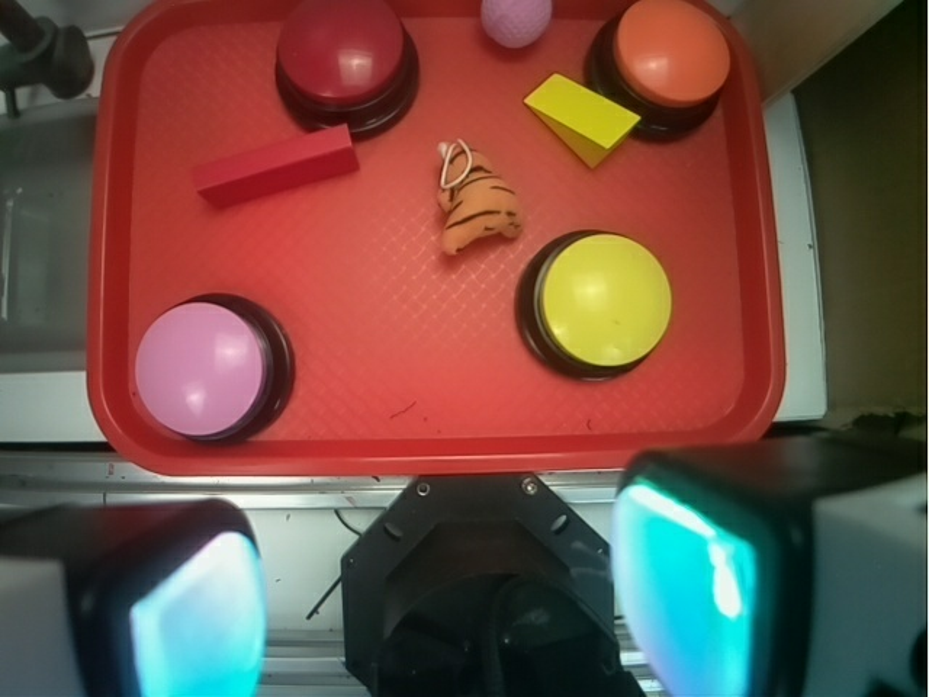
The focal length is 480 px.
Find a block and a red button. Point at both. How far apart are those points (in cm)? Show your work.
Block: pixel (276, 163), depth ≈ 26.7 cm
Red button: pixel (347, 58), depth ≈ 26.2 cm
Offset in the image plane ≈ 7.1 cm
Depth offset = 26.7 − 26.2 = 0.5 cm
Straight-line distance = √(offset in the image plane² + depth offset²) = √(7.1² + 0.5²) = 7.1 cm
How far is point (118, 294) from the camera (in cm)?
27.8
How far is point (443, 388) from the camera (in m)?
0.285
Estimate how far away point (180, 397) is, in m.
0.243
